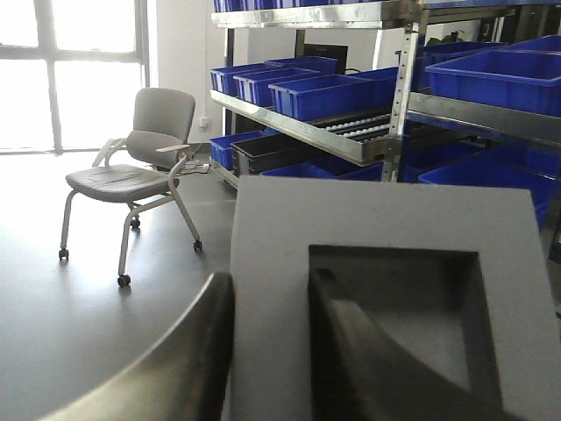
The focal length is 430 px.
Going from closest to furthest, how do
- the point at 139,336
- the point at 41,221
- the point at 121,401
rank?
1. the point at 121,401
2. the point at 139,336
3. the point at 41,221

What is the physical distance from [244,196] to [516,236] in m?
0.080

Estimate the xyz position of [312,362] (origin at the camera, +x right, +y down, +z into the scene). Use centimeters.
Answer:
(1.0, 4.5, 11.4)

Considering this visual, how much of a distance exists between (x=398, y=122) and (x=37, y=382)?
1629 mm

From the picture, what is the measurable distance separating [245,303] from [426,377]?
5.1 centimetres

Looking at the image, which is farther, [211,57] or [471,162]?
[211,57]

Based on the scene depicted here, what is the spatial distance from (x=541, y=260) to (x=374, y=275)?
4.7 centimetres

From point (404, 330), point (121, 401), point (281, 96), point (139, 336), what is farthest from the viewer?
point (281, 96)

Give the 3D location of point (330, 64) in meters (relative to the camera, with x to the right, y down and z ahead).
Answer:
(0.428, -0.940, 3.216)

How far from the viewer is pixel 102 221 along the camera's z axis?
2700mm

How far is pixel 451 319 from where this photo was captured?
12.5cm

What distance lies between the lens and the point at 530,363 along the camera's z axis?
114 mm

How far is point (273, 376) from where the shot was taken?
0.341 ft

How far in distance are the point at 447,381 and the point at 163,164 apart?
7.585ft

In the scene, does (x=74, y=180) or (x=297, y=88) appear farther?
(x=297, y=88)

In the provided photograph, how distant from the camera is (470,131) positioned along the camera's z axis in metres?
1.476

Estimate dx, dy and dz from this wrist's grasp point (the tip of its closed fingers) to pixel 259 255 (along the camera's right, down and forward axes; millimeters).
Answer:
(-4, -13, -4)

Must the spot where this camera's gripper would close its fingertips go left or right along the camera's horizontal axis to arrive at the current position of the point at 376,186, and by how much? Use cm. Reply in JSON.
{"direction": "right", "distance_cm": 3.1}

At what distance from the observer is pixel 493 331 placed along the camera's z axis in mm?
118

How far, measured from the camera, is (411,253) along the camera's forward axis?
127mm

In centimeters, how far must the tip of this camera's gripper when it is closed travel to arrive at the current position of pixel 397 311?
3.6

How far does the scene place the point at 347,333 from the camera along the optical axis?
0.280 feet

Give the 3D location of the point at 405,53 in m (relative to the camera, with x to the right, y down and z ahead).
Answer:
(0.512, -0.533, 1.679)

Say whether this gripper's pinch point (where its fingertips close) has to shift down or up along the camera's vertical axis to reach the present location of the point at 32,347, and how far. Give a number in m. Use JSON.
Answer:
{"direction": "down", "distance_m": 0.552}

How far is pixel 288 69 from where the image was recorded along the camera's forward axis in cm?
287.6

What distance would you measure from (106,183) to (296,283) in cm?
214.9

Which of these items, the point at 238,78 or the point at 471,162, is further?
the point at 238,78
